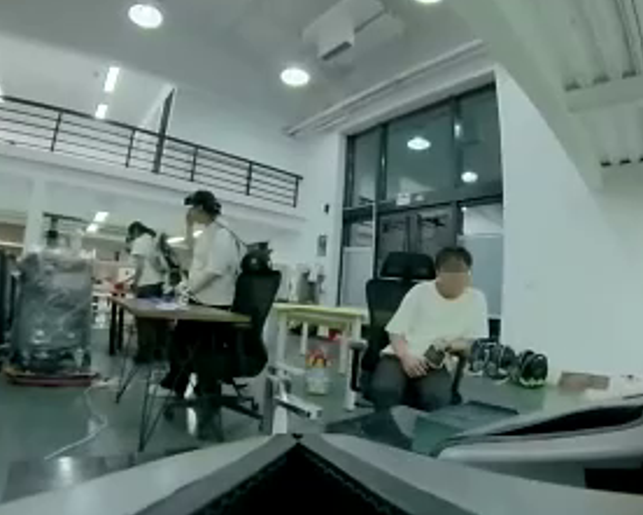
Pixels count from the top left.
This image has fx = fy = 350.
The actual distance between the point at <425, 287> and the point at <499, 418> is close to 1.26 metres.
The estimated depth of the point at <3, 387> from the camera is 1.82 metres.
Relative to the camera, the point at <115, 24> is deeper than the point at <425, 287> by 2.99 metres.
